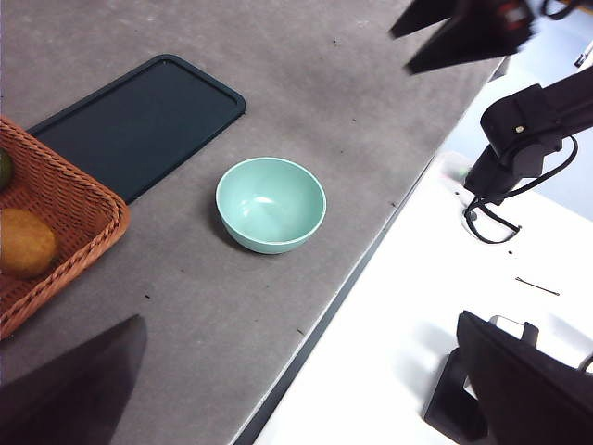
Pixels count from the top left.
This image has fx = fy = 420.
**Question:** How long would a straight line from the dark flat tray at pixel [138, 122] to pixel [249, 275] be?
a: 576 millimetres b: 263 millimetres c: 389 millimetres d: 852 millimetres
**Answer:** b

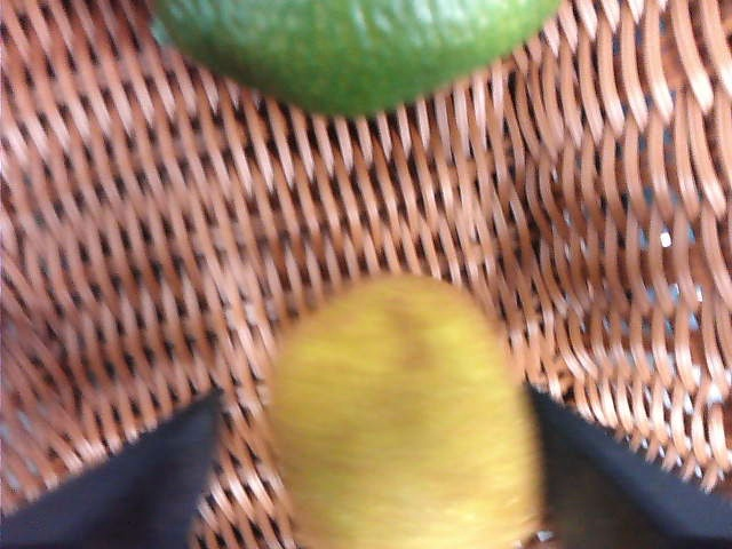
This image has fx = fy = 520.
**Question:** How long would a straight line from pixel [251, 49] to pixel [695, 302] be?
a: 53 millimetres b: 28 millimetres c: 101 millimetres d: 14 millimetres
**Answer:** c

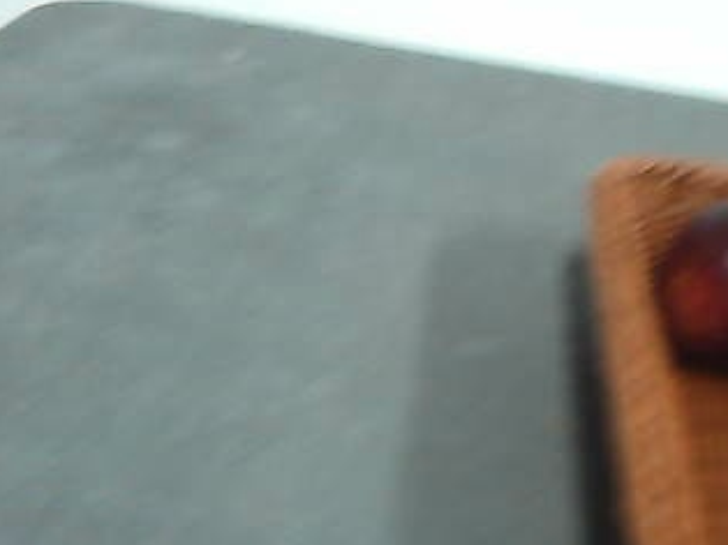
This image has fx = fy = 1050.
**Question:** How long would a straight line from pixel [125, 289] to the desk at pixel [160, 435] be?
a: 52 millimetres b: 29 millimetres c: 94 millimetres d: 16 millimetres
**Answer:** c

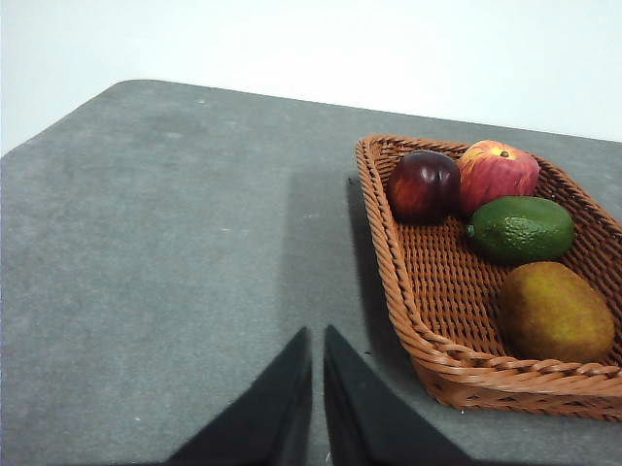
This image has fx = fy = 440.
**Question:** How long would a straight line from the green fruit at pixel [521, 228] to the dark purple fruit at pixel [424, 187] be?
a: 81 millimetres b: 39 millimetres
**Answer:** a

